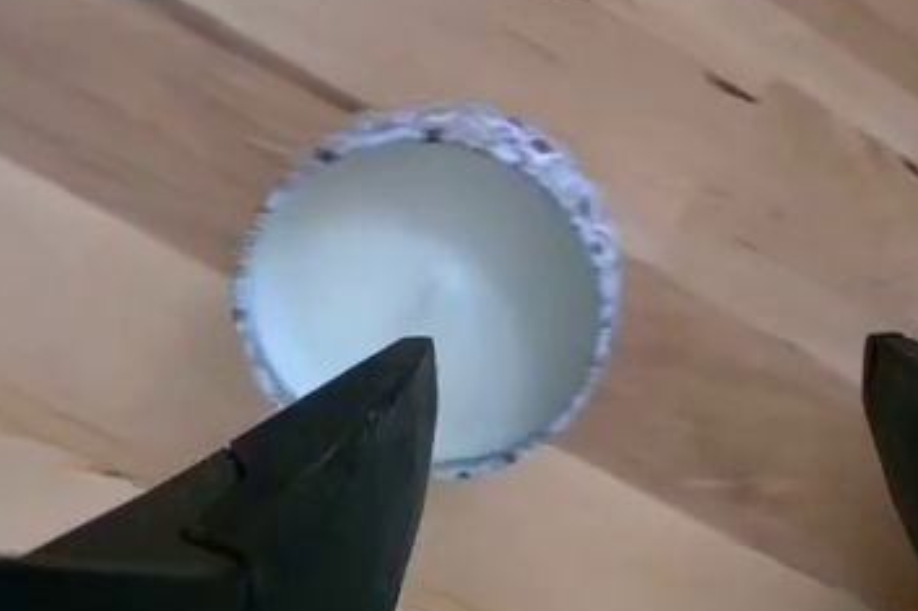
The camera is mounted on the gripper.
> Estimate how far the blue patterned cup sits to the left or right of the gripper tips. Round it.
Left 3cm
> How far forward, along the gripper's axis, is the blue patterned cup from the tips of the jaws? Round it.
Approx. 3cm
